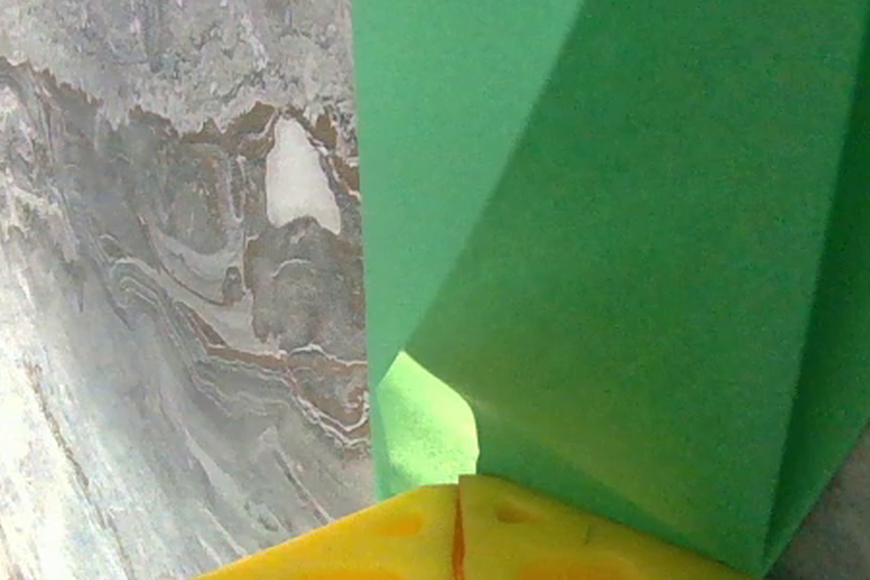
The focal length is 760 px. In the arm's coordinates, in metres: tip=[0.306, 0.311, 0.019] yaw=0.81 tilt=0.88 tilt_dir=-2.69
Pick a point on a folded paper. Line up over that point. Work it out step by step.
Folded paper: at (704, 153)
Going straight down, the gripper lands at: (488, 504)
Offset right in the picture ≈ 0.029 m
Offset up in the picture ≈ 0.046 m
Picture right, in the arm's axes = (cos(yaw), sin(yaw)) = (cos(0.81), sin(0.81)) = (0.689, 0.724)
Picture up, in the arm's axes = (-sin(yaw), cos(yaw)) = (-0.724, 0.689)
Move = offset right · picture right + offset up · picture up = 0.029 · (0.689, 0.724) + 0.046 · (-0.724, 0.689) = (-0.013, 0.053) m
Goal = tip + move = (0.306, 0.311) + (-0.013, 0.053) = (0.293, 0.364) m
Length of the move = √((-0.013)² + 0.053²) = 0.055 m
Lined up before the move (within 0.02 m)? 0.055 ≥ 0.02, so no
